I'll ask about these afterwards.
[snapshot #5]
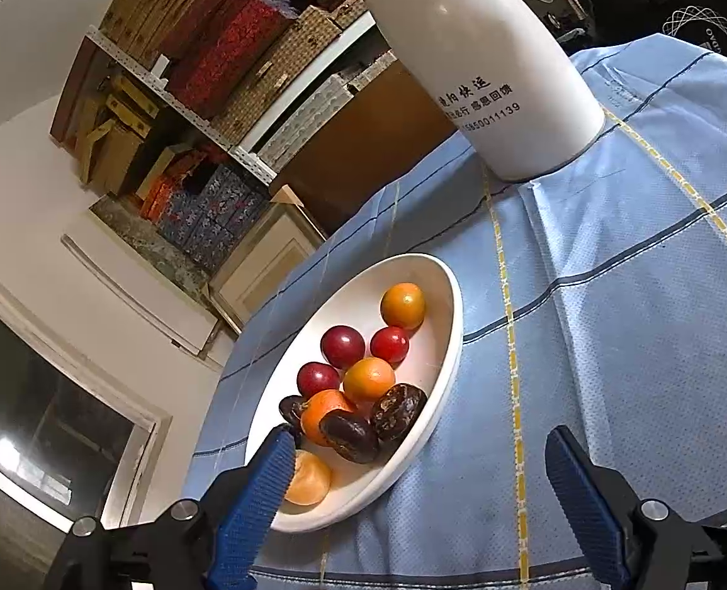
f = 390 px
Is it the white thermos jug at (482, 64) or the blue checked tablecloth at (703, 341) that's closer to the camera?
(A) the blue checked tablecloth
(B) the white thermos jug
(A) the blue checked tablecloth
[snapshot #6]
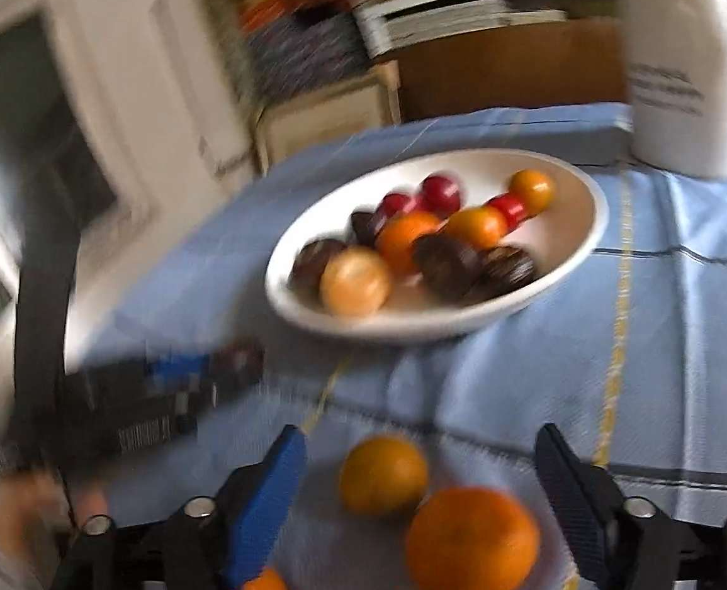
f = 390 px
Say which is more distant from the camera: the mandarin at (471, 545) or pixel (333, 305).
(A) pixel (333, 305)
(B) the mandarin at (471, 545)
(A) pixel (333, 305)
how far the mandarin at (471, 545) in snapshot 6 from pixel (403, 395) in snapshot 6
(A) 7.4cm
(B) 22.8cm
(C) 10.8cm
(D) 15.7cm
(C) 10.8cm
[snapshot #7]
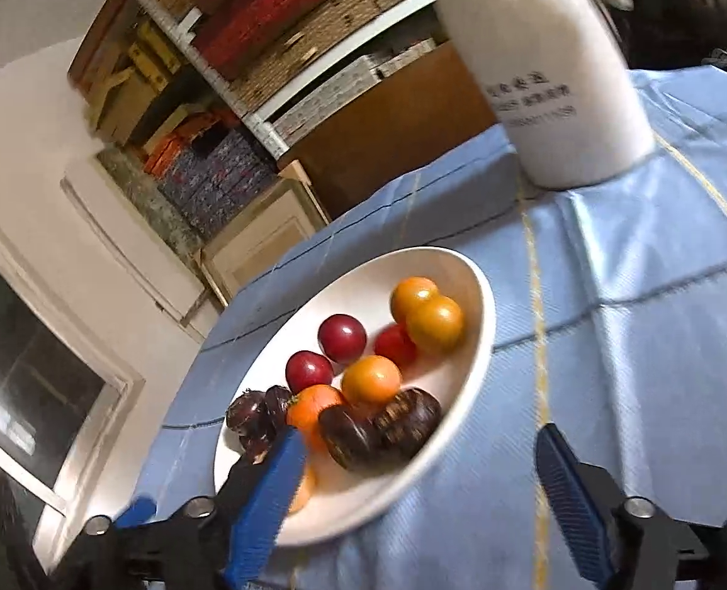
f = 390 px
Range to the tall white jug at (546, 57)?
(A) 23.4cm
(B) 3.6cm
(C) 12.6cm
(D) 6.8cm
(A) 23.4cm
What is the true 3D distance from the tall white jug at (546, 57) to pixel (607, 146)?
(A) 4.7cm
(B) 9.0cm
(B) 9.0cm
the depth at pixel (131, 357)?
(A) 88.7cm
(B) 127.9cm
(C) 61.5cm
(B) 127.9cm
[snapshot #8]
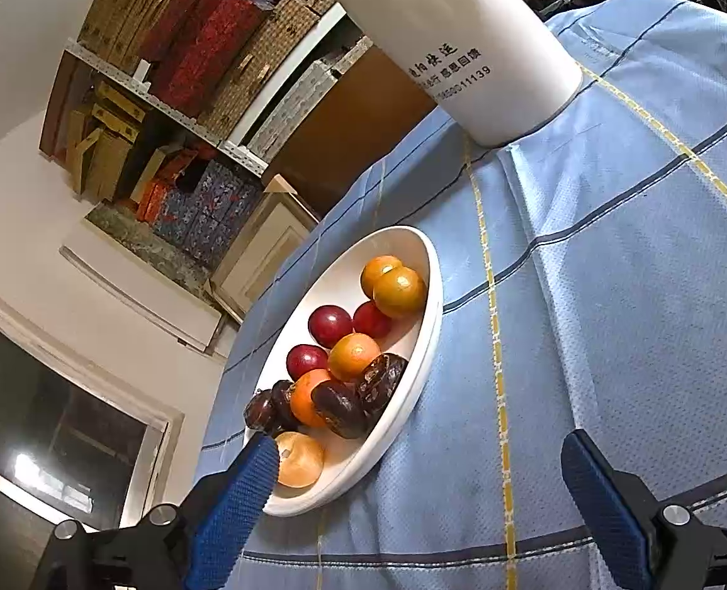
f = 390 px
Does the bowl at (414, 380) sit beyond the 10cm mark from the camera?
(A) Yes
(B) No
(A) Yes
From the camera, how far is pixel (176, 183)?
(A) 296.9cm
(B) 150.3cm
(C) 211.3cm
(B) 150.3cm
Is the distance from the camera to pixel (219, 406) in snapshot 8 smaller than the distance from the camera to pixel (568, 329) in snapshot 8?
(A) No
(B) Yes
(A) No
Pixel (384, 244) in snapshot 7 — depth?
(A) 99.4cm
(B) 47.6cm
(B) 47.6cm
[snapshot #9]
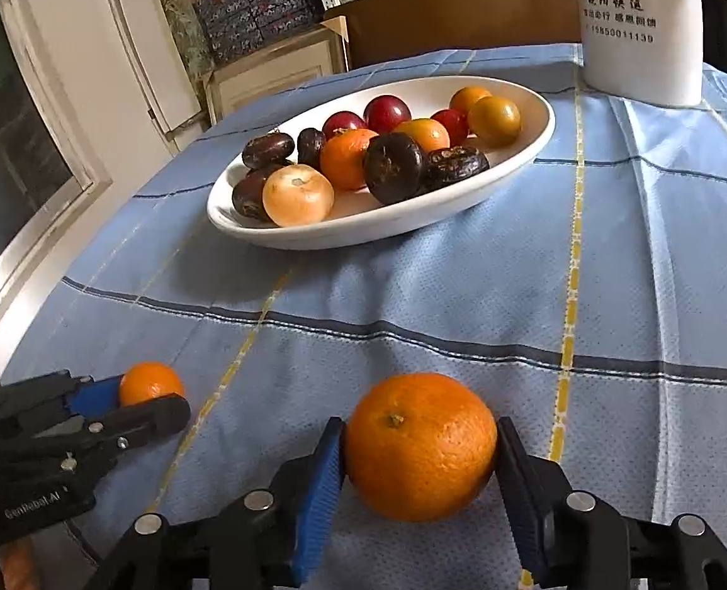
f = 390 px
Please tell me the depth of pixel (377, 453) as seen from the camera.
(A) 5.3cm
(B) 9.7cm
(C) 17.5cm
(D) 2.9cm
(B) 9.7cm
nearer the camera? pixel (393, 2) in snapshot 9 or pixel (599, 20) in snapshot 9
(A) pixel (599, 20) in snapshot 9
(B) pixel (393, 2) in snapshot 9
(A) pixel (599, 20) in snapshot 9
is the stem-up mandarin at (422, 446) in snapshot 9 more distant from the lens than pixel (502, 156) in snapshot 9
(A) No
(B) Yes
(A) No
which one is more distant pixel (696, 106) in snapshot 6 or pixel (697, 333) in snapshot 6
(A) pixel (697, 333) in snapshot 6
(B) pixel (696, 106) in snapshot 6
(B) pixel (696, 106) in snapshot 6
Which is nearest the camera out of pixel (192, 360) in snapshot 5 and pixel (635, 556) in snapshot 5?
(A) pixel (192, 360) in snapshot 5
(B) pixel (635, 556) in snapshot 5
(B) pixel (635, 556) in snapshot 5
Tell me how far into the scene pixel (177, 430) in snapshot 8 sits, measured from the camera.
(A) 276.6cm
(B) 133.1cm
(B) 133.1cm
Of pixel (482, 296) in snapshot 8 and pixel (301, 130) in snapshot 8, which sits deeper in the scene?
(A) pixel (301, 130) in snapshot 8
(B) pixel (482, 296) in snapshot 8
(A) pixel (301, 130) in snapshot 8
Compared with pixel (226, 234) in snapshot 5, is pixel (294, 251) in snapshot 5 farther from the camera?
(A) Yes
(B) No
(B) No
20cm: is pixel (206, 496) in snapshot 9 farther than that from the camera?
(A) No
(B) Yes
(A) No
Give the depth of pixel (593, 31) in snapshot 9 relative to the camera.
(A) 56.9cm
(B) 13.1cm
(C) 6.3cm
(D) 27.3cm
(D) 27.3cm
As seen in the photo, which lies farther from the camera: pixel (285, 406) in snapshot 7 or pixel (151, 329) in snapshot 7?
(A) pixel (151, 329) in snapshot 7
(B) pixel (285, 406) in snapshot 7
(A) pixel (151, 329) in snapshot 7
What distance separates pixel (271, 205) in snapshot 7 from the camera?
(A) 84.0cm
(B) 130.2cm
(B) 130.2cm
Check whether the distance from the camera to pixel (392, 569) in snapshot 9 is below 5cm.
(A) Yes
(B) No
(B) No
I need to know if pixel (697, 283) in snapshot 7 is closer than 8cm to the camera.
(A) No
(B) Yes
(A) No
